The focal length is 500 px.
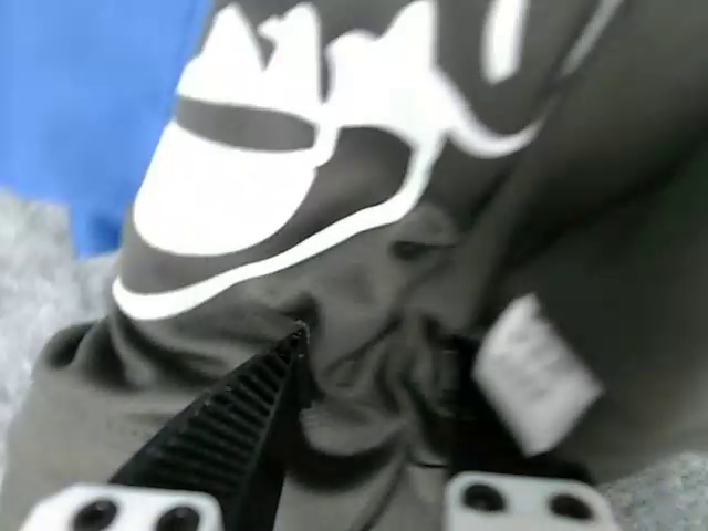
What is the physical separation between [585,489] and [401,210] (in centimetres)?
5.9

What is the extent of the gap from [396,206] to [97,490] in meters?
0.073

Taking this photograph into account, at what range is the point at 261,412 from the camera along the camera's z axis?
0.098 m

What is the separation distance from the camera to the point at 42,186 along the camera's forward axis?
10.6 centimetres

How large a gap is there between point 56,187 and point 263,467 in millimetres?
72

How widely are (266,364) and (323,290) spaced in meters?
0.020

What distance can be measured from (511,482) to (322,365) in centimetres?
5.6

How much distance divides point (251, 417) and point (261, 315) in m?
0.028

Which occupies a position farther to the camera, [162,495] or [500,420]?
[500,420]

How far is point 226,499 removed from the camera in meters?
0.077

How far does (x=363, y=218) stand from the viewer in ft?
0.351

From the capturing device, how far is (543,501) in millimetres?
73

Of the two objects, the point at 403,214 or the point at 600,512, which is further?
the point at 403,214

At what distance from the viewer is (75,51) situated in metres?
0.095

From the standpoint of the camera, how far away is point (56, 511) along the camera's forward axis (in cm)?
7.0

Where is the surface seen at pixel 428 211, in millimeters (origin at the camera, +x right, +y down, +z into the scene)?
(19, -10, 106)

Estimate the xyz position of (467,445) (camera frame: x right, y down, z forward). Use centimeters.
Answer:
(2.2, 3.2, 8.7)

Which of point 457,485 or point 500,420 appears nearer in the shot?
point 457,485

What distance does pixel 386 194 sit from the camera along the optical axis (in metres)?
0.105

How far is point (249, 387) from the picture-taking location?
4.09 inches

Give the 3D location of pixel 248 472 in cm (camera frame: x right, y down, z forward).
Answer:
(-1.5, 3.5, 8.3)
